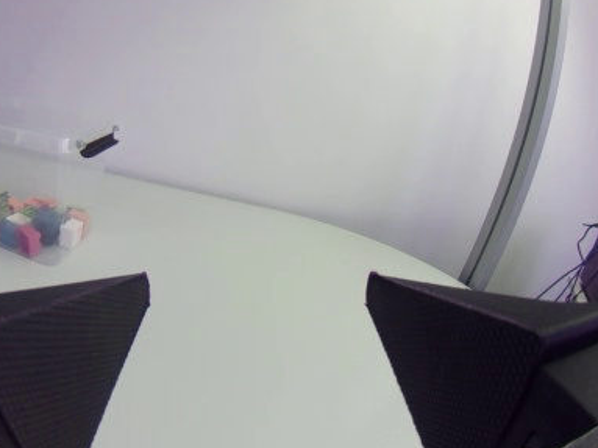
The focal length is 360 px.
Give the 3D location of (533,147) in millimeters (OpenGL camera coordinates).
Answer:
(467, 136, -580)

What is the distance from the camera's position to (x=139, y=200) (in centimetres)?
64.5

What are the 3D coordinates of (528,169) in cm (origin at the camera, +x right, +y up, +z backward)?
(45.9, 9.5, -59.3)

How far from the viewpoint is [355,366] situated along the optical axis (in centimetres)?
39.7

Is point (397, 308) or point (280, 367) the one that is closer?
point (397, 308)

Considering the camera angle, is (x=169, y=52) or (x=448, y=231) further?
(x=448, y=231)

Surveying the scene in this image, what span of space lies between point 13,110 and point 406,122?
81.5 cm

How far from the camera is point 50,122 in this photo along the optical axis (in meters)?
0.44

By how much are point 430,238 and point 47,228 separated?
873 millimetres

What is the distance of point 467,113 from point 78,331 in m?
0.93

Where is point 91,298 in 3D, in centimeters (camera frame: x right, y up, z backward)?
(-4.4, -1.7, -6.7)

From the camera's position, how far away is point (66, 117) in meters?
0.44

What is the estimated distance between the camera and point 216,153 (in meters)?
0.76

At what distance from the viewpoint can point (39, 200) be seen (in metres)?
0.33

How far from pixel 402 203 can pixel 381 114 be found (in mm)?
231

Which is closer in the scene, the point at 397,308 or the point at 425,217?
the point at 397,308

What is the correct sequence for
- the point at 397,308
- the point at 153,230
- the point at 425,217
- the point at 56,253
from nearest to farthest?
1. the point at 397,308
2. the point at 56,253
3. the point at 153,230
4. the point at 425,217

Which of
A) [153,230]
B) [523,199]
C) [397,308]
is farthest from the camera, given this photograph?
[523,199]

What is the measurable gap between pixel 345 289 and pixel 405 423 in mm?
264

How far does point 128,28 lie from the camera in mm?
620

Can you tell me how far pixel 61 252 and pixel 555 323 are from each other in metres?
0.49

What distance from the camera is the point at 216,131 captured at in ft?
2.44

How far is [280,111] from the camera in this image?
744 millimetres
